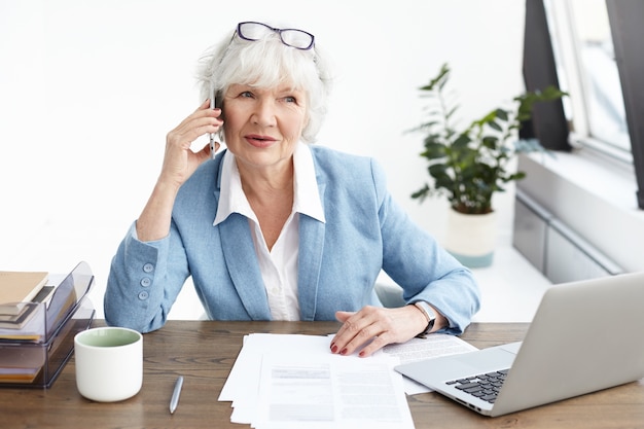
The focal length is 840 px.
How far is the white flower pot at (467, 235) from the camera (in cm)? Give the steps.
Opposite edges: (470, 214), (470, 268)
Actual size ≈ 29.9 cm
Size in the image = 268 - 214 = 54 px
Distance from the camera = focal length × actual size / size in the image = 840 × 29.9 / 54 = 465.1 cm
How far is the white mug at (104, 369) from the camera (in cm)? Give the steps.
Opposite edges: (108, 327), (108, 402)
Actual size ≈ 12.4 cm
Size in the image = 402 - 327 = 75 px
Distance from the camera = focal length × actual size / size in the image = 840 × 12.4 / 75 = 138.9 cm
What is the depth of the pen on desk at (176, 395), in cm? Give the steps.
Opposite edges: (180, 375), (170, 414)
Actual size ≈ 6.6 cm
Size in the image = √((180 - 170)² + (414 - 375)²) = 40 px
Distance from the camera = focal length × actual size / size in the image = 840 × 6.6 / 40 = 138.6 cm
